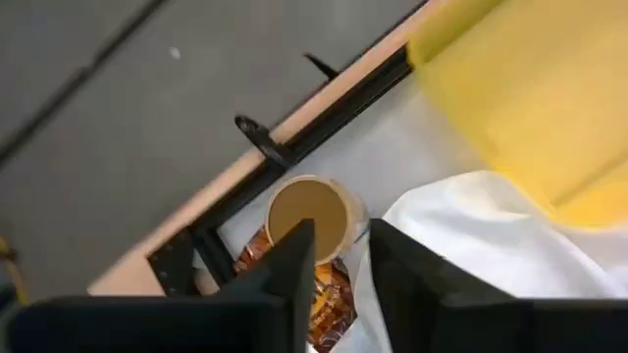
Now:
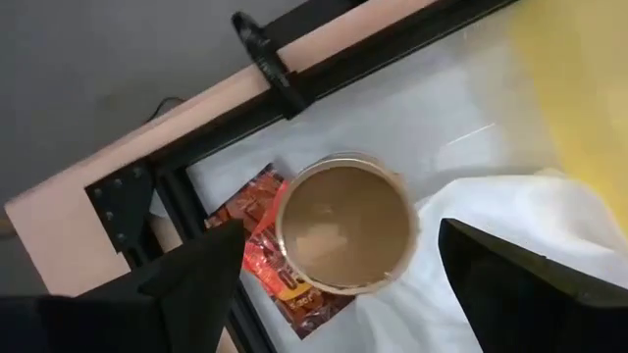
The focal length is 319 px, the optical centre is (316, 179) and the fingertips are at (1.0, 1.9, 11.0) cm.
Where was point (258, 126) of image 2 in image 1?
[261, 188]
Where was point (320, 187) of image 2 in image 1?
[287, 200]
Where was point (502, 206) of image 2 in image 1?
[439, 200]
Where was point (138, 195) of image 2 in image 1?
[184, 254]
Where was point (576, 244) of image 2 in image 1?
[499, 216]
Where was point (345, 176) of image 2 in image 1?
[305, 188]
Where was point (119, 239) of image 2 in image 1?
[171, 292]
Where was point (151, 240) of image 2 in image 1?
[194, 290]
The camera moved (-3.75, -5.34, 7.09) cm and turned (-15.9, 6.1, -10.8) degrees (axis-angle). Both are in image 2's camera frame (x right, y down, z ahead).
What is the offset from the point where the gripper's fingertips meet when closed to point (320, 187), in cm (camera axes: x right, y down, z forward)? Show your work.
In image 1: (287, 200)
Lens distortion: small
With the camera's turn undone = (287, 200) rotated by (15.9, -6.1, 10.8) degrees = (256, 101)
Shift in y = 101 − 187 = -86 px
Pixels from centre = 101 − 179 = -78 px
Depth = (focal length × move down − pixels from centre × move ahead) ÷ shift = (319 × (-5.34) − (-78) × 7.09) ÷ (-86) = (-1703.46 − (-553.02)) ÷ (-86) = -1150.44 ÷ (-86) = 13.4 cm
Right of the camera = (x − centre x) × depth ÷ focal length = (320 − 316) × 13.4 ÷ 319 = 0.2 cm
Down from the camera = (y − centre y) × depth ÷ focal length = (187 − 179) × 13.4 ÷ 319 = 0.3 cm
Offset = (right, down, depth) − fingertips = (0.2, 0.3, 13.4) − (1.0, 1.9, 11.0) = (-0.8, -1.6, 2.4) cm
Between the fingers? no
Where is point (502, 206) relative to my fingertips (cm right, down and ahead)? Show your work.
In image 1: (439, 200)
Lens distortion: small
With the camera's turn undone = (439, 200) rotated by (15.9, -6.1, 10.8) degrees = (405, 131)
Shift in x = 405 − 502 = -97 px
Pixels from centre = 405 − 316 = 89 px
Depth = (focal length × move right − pixels from centre × move ahead) ÷ shift = (319 × (-3.75) − 89 × 7.09) ÷ (-97) = (-1196.25 − 631.01) ÷ (-97) = -1827.26 ÷ (-97) = 18.8 cm
Right of the camera ≈ 11.1 cm
Down from the camera ≈ 1.6 cm
Offset = (right, down, depth) − fingertips = (11.1, 1.6, 18.8) − (1.0, 1.9, 11.0) = (10.1, -0.3, 7.8) cm
Between the fingers? no
